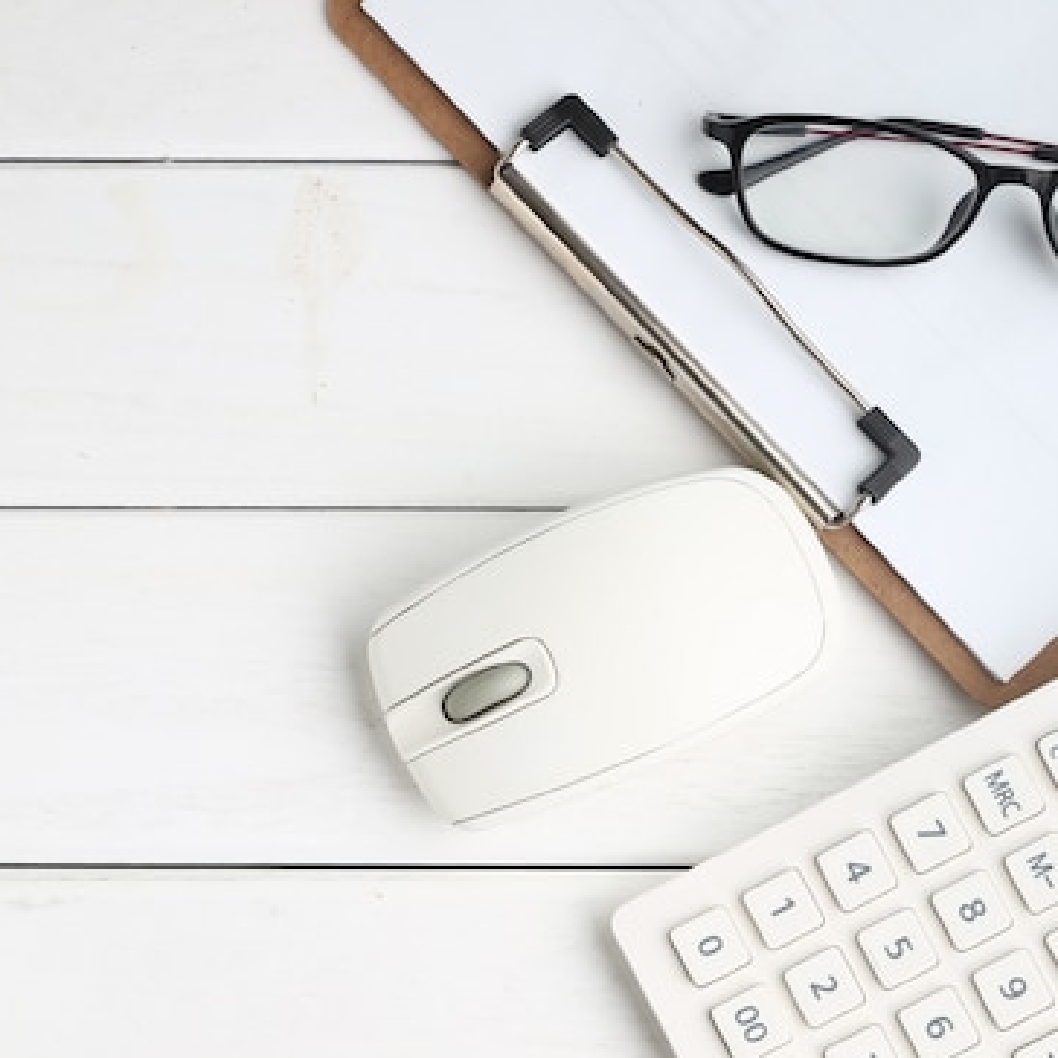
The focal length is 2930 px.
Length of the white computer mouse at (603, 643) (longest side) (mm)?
98 mm end to end.
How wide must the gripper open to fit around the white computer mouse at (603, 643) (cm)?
Maybe 5.2 cm.
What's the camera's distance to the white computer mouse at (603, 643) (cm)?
That's 60.9 cm.
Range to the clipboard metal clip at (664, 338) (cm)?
63.9 cm.
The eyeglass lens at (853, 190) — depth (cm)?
Its depth is about 64.2 cm.
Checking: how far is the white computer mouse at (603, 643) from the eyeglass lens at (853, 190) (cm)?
It's about 12.1 cm.
